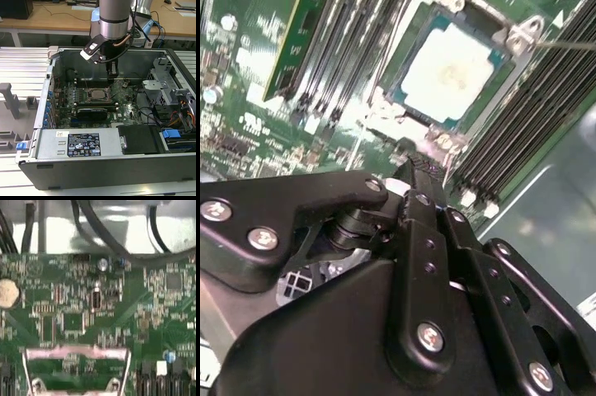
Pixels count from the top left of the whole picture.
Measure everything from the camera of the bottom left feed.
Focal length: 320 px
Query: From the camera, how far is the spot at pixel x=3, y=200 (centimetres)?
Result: 25.1 cm.
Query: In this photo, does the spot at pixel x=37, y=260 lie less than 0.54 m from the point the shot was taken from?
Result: Yes.
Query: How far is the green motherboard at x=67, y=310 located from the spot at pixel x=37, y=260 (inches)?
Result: 1.7 in.
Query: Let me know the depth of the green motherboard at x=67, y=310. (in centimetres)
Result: 23.2 cm.
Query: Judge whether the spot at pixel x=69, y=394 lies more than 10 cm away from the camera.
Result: Yes.
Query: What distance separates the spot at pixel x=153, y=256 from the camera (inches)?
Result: 9.4 in.
